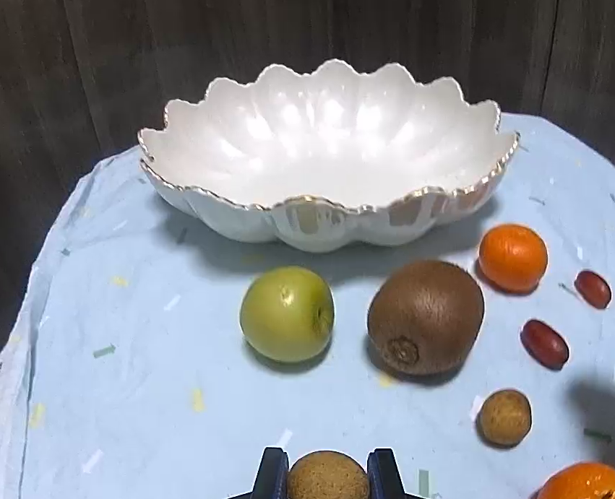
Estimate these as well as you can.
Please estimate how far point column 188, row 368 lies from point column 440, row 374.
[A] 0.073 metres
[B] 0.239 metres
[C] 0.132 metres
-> C
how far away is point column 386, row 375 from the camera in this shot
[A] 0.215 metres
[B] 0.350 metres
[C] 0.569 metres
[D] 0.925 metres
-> A
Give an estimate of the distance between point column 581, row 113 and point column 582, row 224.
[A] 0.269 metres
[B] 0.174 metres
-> A
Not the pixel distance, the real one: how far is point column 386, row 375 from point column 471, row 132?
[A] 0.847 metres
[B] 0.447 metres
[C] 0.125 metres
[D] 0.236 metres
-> D
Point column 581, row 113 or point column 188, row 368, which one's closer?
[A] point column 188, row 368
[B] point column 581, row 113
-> A
